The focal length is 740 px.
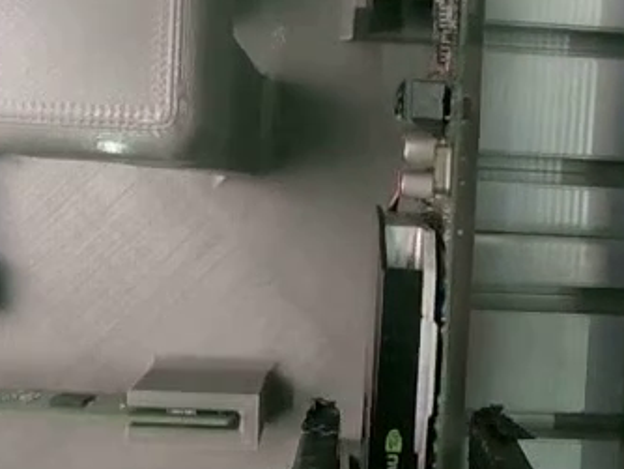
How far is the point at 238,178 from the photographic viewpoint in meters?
0.221

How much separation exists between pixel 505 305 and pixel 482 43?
8.1 cm

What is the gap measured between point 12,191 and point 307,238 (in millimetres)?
88

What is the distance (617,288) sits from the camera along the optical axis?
22.3 cm

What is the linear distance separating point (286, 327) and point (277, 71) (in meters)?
0.076

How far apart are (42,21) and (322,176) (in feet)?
0.471

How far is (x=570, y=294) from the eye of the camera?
0.224 metres

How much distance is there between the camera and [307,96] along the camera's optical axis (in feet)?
0.717

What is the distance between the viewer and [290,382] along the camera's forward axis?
0.736ft

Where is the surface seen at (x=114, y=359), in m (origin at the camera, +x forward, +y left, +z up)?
(0.226, 0.058, -0.037)

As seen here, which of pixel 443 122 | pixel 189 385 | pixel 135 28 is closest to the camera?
pixel 135 28

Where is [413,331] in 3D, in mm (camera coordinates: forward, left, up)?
(146, -20, -19)

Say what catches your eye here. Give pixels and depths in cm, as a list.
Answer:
- upright gpu [400, 311]: 14.6 cm

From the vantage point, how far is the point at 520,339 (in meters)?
0.226

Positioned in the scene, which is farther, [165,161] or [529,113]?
[529,113]

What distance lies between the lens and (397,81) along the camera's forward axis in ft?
0.712

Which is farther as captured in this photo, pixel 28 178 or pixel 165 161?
pixel 28 178

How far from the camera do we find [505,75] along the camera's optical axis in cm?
22.1
